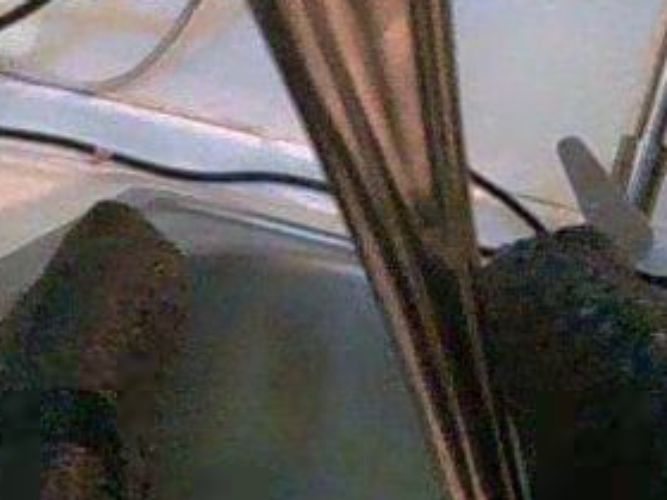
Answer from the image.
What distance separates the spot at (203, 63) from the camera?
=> 55.5 centimeters
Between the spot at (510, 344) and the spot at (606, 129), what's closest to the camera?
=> the spot at (510, 344)
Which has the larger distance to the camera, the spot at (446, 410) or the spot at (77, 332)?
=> the spot at (446, 410)
